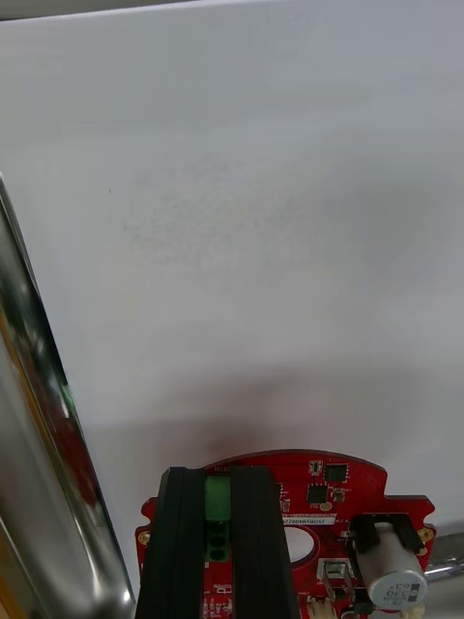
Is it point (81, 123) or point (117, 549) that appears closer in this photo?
point (81, 123)

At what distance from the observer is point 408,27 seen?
0.100m

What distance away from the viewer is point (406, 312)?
0.425 ft

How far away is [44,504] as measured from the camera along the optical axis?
12.7 centimetres

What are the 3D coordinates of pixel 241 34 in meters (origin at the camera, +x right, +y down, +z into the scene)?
(0.005, -0.068, 0.097)

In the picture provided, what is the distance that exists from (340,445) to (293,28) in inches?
5.44

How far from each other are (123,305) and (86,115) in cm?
5.4

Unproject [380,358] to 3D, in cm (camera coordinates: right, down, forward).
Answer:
(5.6, 2.1, 13.5)

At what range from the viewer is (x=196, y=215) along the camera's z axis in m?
0.111

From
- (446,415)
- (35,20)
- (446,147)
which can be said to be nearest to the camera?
(35,20)

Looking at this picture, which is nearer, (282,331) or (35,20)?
(35,20)

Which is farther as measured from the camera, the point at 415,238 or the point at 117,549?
the point at 117,549

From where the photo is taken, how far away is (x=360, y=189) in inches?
4.48

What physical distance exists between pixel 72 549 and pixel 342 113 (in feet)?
0.565

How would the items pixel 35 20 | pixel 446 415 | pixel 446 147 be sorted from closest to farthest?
1. pixel 35 20
2. pixel 446 147
3. pixel 446 415

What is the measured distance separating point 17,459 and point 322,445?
0.106 meters

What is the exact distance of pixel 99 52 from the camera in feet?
0.311

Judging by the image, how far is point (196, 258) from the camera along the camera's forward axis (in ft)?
0.379

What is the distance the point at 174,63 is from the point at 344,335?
97 millimetres

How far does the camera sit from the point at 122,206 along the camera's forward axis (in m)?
0.108

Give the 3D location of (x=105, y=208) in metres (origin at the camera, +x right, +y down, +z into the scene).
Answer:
(-0.033, -0.026, 0.108)

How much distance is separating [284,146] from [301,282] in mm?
41

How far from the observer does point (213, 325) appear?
0.405ft
